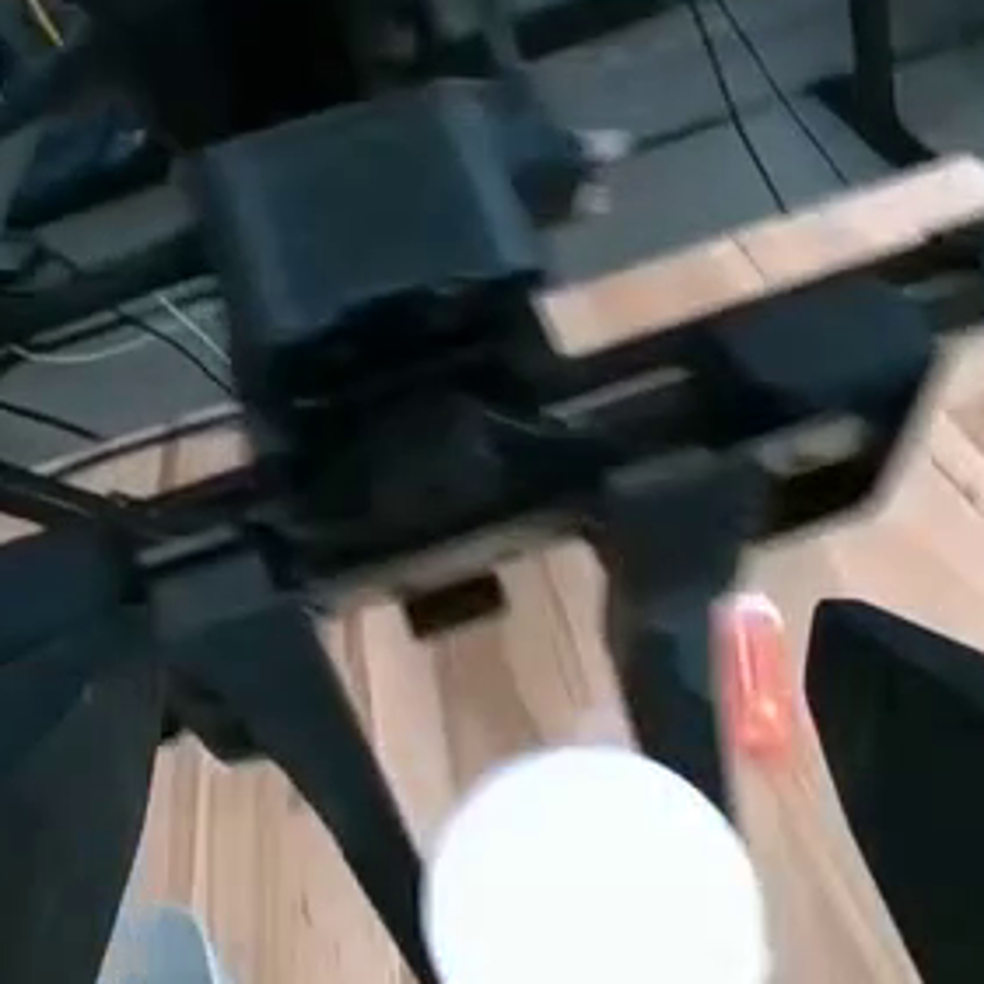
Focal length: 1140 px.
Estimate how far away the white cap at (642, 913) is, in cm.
15.3
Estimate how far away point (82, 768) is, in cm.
8.4
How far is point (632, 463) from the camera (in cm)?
20.7
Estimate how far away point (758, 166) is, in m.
2.705
